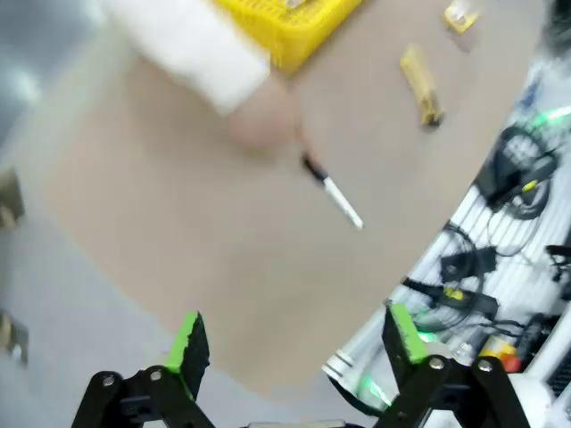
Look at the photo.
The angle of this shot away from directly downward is 2 degrees.
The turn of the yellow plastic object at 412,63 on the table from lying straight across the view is 76 degrees.
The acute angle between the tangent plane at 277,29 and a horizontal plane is 84 degrees.
